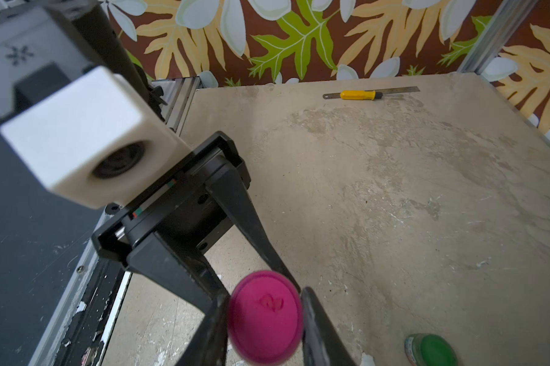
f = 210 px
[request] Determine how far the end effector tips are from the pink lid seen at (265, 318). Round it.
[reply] approx 1 cm
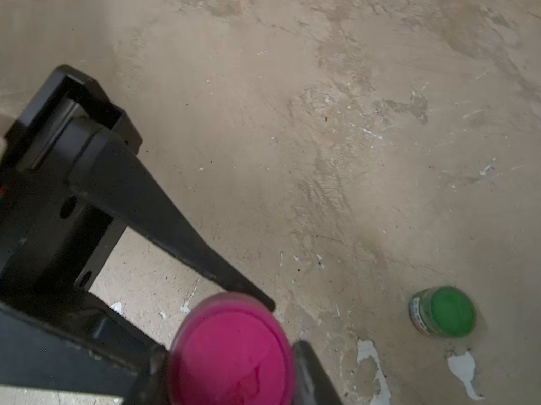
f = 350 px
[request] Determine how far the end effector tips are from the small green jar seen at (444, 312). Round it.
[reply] approx 22 cm
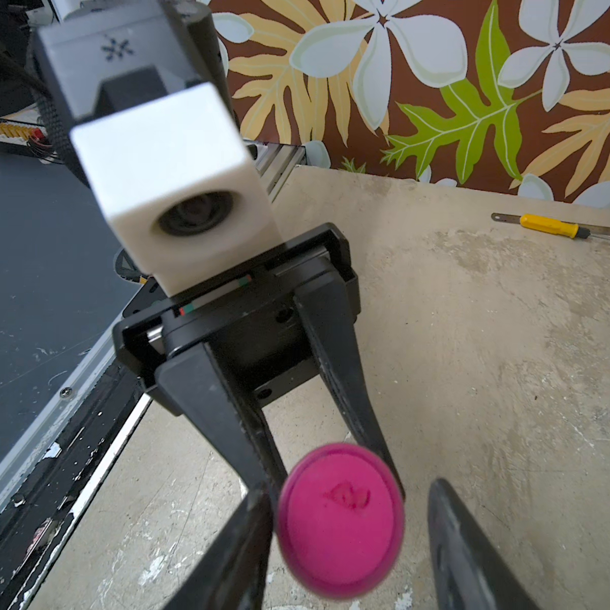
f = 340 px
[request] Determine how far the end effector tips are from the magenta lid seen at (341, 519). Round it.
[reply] approx 1 cm
